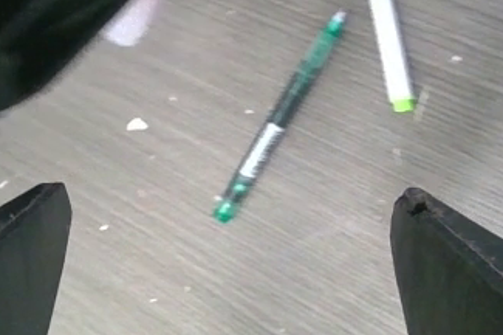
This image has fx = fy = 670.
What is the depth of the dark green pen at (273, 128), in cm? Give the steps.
Real span ≈ 12.0 cm
Endpoints: (220, 219), (343, 11)
Apparent span = √((343 − 220)² + (219 − 11)²) = 242 px
Distance = focal length × real span ÷ apparent span = 670 × 12.0 ÷ 242 = 33.2 cm
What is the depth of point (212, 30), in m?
0.346
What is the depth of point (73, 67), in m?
0.385
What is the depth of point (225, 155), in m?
0.347
